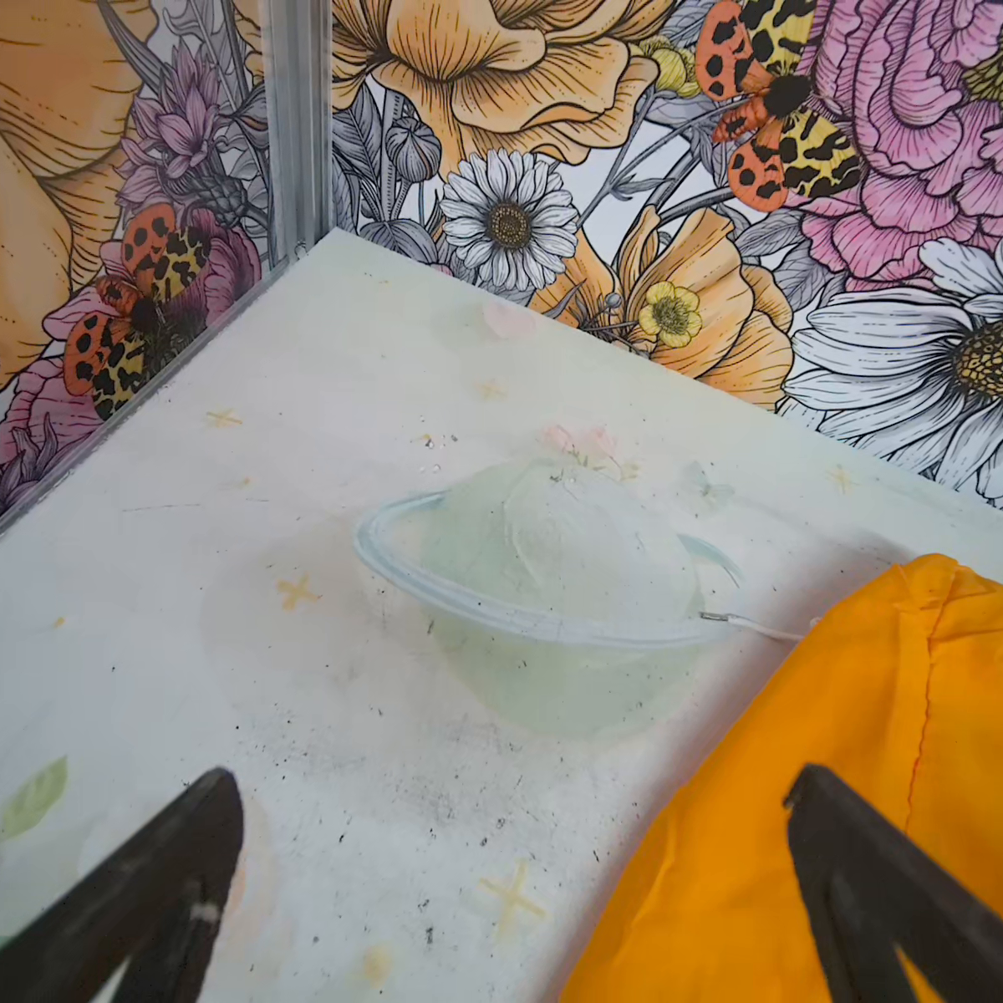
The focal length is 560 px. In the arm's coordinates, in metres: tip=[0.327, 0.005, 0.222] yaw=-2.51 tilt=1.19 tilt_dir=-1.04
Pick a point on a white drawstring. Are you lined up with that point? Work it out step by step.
White drawstring: pixel (761, 628)
Going straight down, the gripper lands at: (397, 932)
Error right in the image ≈ 0.230 m
Error up in the image ≈ 0.160 m
Image right, in the arm's axes = (cos(yaw), sin(yaw)) = (cos(-2.51), sin(-2.51)) = (-0.807, -0.590)
Image up, in the arm's axes = (-sin(yaw), cos(yaw)) = (0.590, -0.807)
Move = error right * image right + error up * image up = 0.230 * (-0.807, -0.590) + 0.160 * (0.590, -0.807) = (-0.091, -0.265) m
New position = tip + move = (0.327, 0.005) + (-0.091, -0.265) = (0.236, -0.260) m
Length of the move = sqrt((-0.091)^2 + (-0.265)^2) = 0.280 m
Lined up (within 0.02 m)? 0.280 >= 0.02, so no
